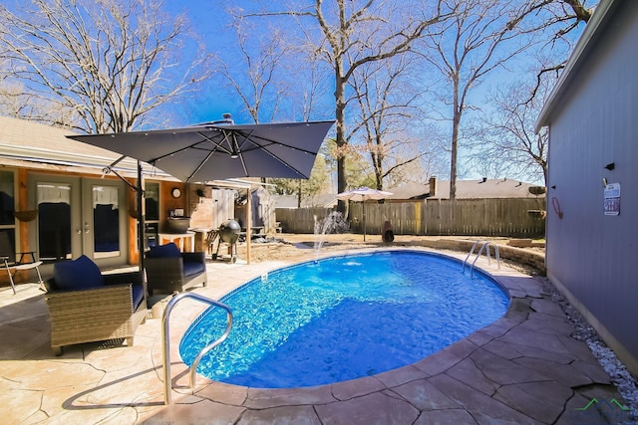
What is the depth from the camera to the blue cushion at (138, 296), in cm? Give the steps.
Opposite edges: (136, 285), (136, 310)
True size across the line of sight ≈ 32.8 cm
Size in pixels = 310 - 285 = 25 px
Focal length ≈ 300 px
Distance from the camera = focal length · true size / size in pixels = 300 · 32.8 / 25 = 393.6 cm
